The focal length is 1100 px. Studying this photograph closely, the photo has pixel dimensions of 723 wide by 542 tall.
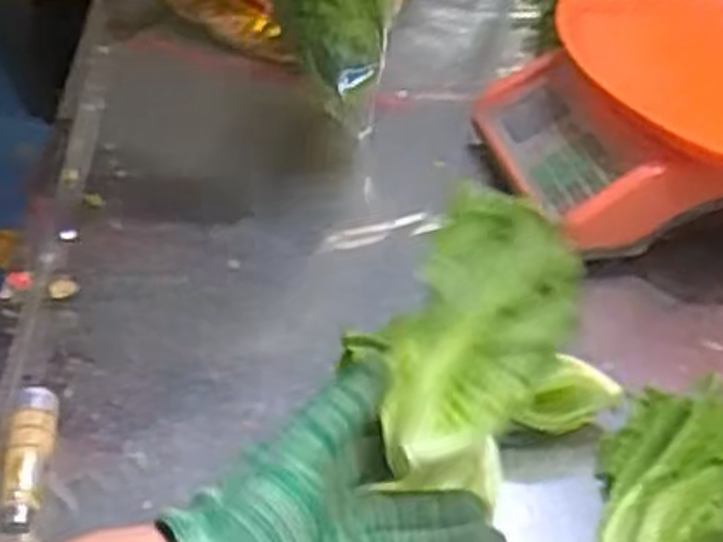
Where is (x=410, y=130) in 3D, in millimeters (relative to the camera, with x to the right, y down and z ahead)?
(47, -137, 1063)

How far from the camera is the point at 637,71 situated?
3.414ft

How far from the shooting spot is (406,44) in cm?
121.9

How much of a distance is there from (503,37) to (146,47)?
1.407ft

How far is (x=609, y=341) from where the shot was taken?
2.637 feet

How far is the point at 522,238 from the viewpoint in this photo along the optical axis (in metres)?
0.53

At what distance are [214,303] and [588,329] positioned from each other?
274 mm

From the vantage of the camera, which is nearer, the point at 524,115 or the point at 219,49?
the point at 524,115

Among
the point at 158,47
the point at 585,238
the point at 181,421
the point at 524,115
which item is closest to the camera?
the point at 181,421

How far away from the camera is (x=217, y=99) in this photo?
1.16 m

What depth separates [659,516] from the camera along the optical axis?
0.59m

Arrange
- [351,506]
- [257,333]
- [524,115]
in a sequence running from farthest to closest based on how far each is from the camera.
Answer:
[524,115], [257,333], [351,506]

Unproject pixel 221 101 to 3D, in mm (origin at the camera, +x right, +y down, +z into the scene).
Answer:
(-149, -180, 1165)

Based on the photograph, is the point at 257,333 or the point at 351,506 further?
the point at 257,333

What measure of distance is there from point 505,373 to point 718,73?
25.79 inches

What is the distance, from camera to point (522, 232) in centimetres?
53.6

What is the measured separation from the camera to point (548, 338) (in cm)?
51.6

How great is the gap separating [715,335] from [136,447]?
44.6 cm

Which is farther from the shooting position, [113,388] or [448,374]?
[113,388]

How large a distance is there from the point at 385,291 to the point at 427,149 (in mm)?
303

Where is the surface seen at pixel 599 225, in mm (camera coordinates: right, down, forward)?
(186, -35, 852)

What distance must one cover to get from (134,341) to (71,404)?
0.07 m

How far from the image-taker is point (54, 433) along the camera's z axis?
65.0 cm
